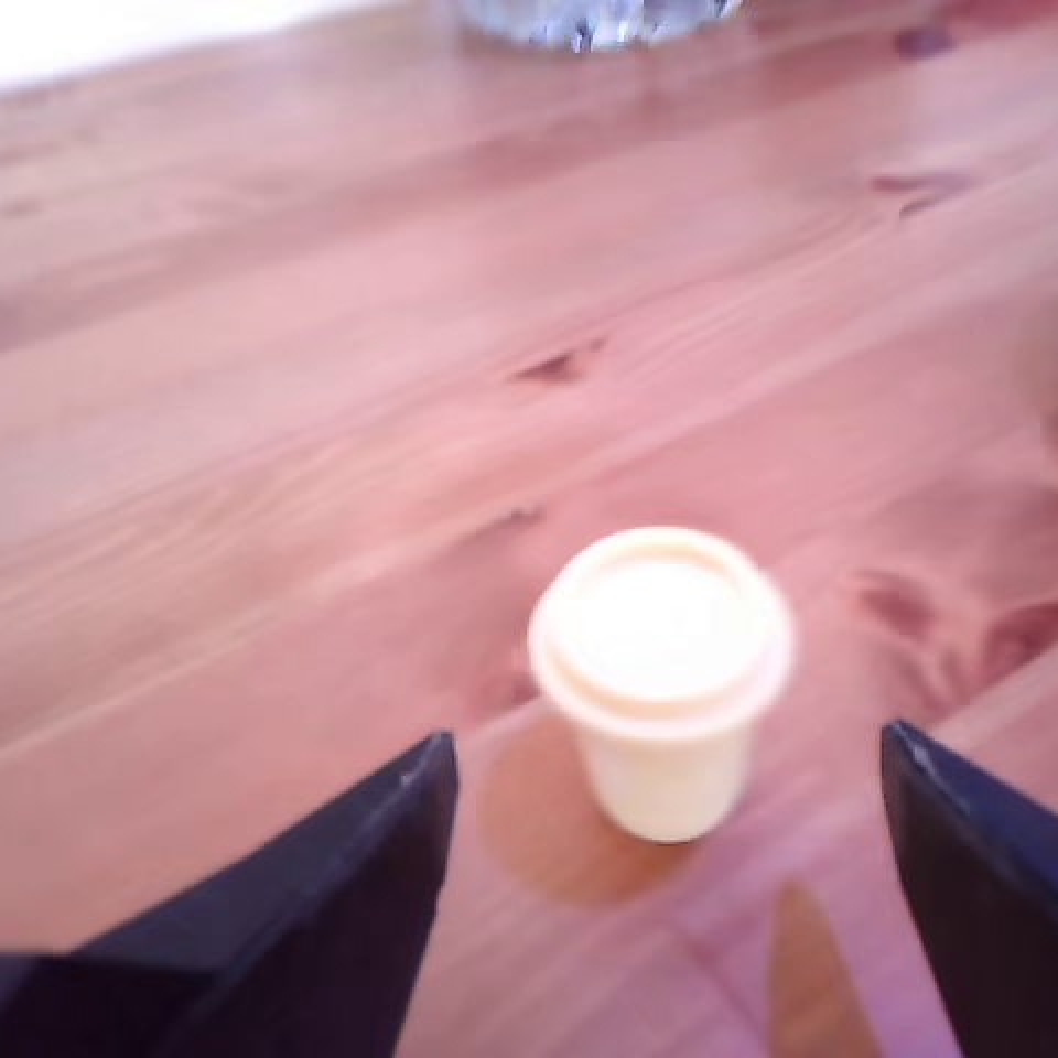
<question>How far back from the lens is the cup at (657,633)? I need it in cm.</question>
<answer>Looks like 13.7 centimetres.</answer>
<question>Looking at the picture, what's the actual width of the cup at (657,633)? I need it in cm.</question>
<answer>It measures about 3.4 centimetres.</answer>
